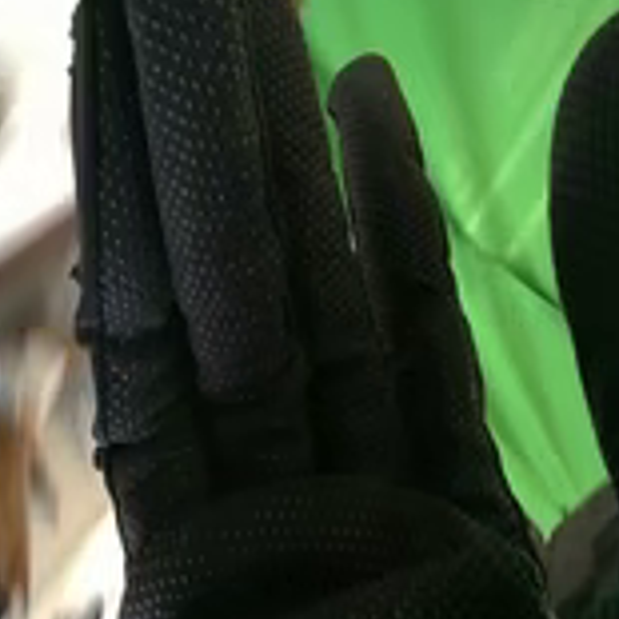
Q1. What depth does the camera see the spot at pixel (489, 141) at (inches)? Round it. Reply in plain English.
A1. From where the picture was taken, the spot at pixel (489, 141) is about 44 in away.

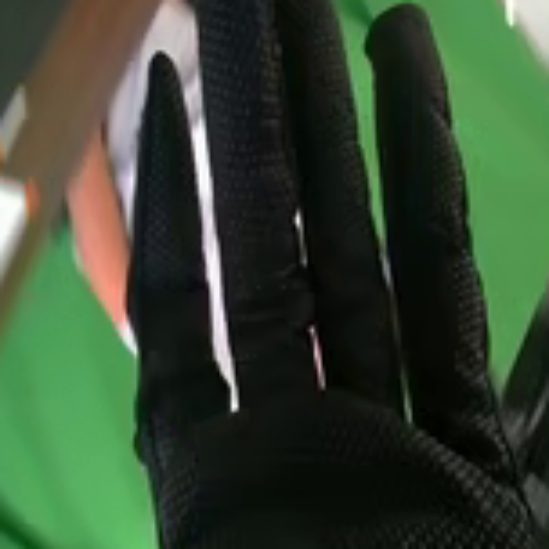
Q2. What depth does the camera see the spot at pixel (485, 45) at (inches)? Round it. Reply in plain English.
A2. From where the picture was taken, the spot at pixel (485, 45) is about 42 in away.

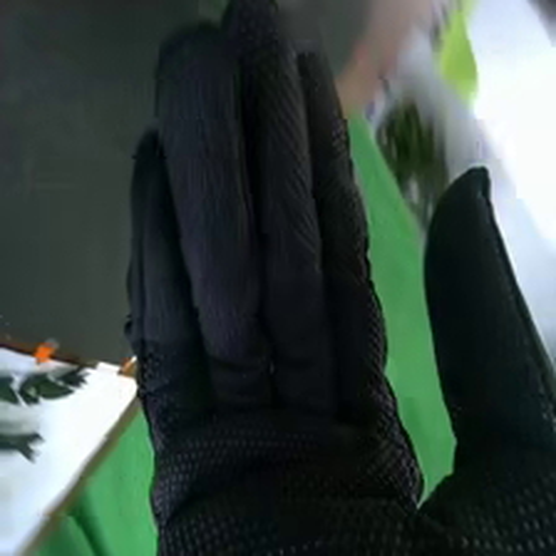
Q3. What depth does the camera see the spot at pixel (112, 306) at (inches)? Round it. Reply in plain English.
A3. From where the picture was taken, the spot at pixel (112, 306) is about 11 in away.

